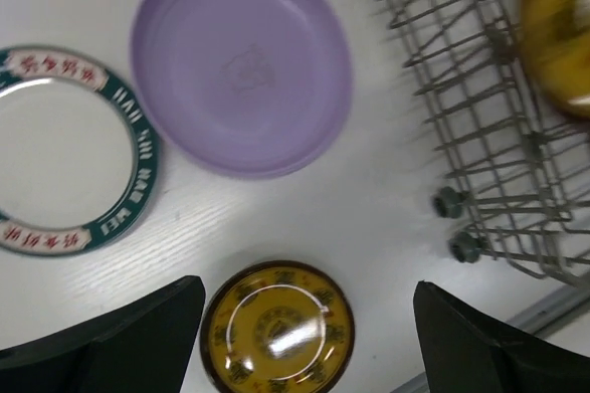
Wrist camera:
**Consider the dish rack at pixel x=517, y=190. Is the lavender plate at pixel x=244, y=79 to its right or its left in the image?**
left

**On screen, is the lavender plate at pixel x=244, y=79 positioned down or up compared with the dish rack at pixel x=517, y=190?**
up

